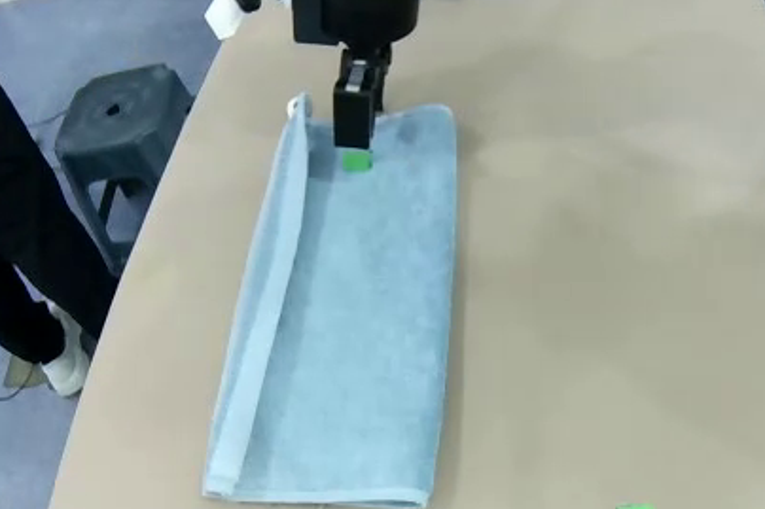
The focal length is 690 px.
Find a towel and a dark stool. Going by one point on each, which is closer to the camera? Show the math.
Towel: pixel (328, 415), depth ≈ 46.4 cm
Dark stool: pixel (122, 125), depth ≈ 132.2 cm
Compare the depths: 46.4 < 132.2
Answer: towel
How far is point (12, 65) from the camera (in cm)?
221.0
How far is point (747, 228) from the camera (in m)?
0.508
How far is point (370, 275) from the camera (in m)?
0.513
